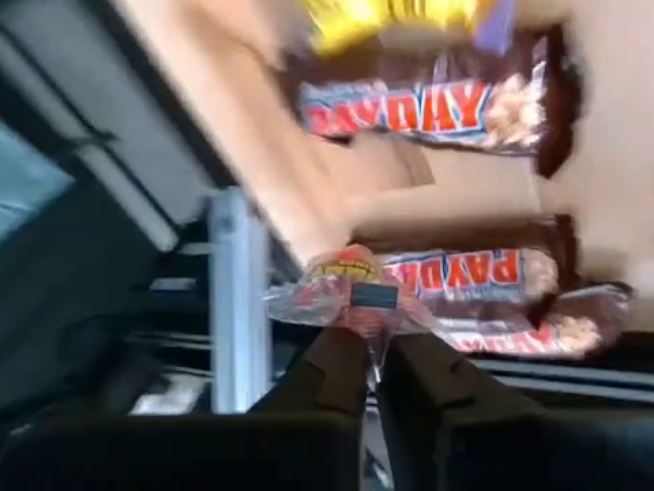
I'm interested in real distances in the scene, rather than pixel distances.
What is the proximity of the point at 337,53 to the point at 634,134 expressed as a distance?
0.294 feet

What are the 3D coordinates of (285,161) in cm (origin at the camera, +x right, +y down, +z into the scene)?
(-1.8, -3.6, 19.1)

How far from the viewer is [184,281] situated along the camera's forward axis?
0.376 metres

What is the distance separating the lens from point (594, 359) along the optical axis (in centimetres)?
18.4

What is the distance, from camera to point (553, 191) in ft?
0.490

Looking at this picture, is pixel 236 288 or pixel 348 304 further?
pixel 236 288

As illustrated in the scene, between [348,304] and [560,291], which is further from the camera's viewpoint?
[560,291]

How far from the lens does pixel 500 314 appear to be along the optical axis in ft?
0.549

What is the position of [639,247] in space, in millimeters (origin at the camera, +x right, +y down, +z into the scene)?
(109, 1, 151)

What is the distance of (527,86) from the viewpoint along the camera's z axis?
11.2cm

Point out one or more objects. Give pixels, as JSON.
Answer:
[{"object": "yellow packet", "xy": [391, 17]}]

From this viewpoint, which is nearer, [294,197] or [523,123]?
[523,123]

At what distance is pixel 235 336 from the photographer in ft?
0.720

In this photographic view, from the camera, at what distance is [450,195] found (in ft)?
0.552

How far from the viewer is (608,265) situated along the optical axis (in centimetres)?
16.1

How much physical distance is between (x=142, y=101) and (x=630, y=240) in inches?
8.07

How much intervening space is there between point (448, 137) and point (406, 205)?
0.192 ft

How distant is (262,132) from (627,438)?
17.0 cm
